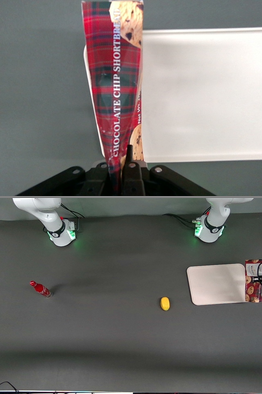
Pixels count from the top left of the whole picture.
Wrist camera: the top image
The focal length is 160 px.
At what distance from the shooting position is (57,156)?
34.7 centimetres

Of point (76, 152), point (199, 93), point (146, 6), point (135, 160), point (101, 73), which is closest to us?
point (101, 73)

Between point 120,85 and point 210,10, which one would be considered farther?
point 210,10

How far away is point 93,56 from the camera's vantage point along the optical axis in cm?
8.8

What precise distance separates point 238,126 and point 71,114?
31.9cm

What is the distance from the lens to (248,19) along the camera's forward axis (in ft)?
0.743

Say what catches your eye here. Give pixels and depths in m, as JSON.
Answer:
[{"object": "red cookie box", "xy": [117, 87], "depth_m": 0.090}]

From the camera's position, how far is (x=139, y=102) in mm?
171

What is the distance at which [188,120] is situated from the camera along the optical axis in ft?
0.966

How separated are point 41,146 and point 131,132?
10.69 inches

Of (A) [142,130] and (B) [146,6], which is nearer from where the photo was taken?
(B) [146,6]

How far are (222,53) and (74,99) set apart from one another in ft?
0.841

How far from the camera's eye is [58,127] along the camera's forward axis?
0.314 metres

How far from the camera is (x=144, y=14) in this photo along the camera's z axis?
222mm

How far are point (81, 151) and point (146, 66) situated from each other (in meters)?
0.227

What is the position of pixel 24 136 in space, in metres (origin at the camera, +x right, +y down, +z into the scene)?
(-0.221, 0.076, 0.324)

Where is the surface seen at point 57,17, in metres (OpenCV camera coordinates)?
(-0.106, -0.119, 0.224)

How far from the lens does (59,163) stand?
35.6 cm
